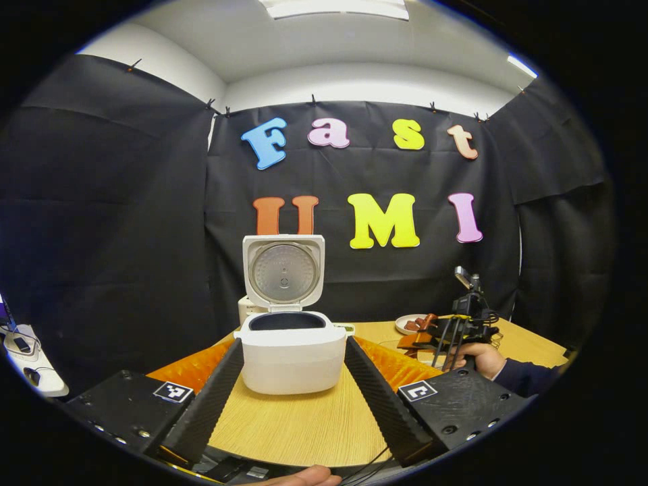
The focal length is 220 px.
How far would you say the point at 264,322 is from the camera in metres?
0.528

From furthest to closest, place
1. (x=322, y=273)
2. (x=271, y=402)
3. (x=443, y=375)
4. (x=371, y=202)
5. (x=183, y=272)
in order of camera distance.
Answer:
(x=371, y=202) → (x=183, y=272) → (x=322, y=273) → (x=271, y=402) → (x=443, y=375)

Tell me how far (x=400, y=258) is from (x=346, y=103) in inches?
39.74

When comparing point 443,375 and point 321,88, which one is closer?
point 443,375

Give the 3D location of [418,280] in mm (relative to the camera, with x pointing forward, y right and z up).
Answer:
(915, 438, -191)

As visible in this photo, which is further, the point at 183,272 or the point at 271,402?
the point at 183,272

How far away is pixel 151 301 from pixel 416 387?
89.4 centimetres

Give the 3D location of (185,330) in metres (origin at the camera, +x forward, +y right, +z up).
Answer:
(0.724, -0.589, -0.436)

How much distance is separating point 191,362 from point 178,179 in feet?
3.186

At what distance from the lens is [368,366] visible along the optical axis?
0.100 m

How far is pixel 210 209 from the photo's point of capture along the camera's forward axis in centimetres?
92.9

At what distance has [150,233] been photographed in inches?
24.83

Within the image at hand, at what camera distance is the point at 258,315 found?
20.82 inches

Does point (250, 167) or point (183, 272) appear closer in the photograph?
point (183, 272)

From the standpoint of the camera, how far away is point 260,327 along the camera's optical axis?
50.4 cm

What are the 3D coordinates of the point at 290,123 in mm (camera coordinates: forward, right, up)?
(1002, -162, 741)

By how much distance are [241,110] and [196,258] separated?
1.061 meters

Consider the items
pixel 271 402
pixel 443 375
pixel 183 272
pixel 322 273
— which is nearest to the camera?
pixel 443 375

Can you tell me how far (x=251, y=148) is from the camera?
1.003 m

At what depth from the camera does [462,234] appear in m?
0.885

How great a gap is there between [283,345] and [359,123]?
1.173 meters

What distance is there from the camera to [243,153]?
1.001 meters

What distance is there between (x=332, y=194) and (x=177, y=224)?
0.710 meters
